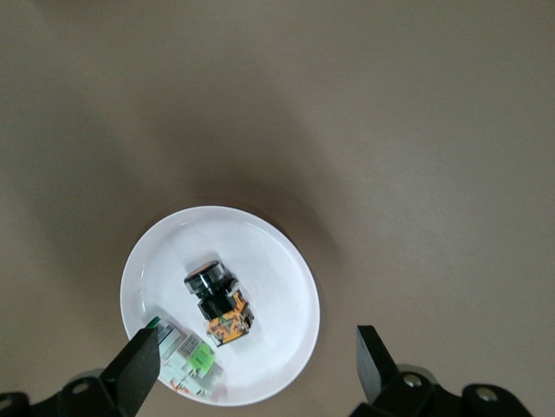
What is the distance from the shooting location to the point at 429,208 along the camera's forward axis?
278 mm

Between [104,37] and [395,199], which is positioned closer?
[395,199]

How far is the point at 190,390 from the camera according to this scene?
295 mm

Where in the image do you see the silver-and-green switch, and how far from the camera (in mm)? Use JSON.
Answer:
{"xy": [186, 361], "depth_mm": 294}

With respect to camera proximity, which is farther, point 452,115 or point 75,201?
point 75,201

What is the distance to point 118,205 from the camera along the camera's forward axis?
32.0cm

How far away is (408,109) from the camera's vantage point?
0.893ft

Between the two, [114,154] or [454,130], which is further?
[114,154]

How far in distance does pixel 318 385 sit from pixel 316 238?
5.43 inches

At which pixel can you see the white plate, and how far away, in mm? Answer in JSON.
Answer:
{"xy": [277, 268], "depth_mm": 298}

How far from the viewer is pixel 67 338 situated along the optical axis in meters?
0.344

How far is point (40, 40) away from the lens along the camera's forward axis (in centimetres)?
31.4

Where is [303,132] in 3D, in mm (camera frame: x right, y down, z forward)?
(20, -66, 287)

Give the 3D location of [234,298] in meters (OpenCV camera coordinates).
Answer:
(-0.039, 0.077, 0.292)

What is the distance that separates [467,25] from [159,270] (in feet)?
1.096

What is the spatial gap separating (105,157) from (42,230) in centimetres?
10.3

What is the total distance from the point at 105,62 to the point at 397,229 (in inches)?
11.92

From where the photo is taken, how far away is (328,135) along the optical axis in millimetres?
284

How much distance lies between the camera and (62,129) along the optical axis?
1.049ft
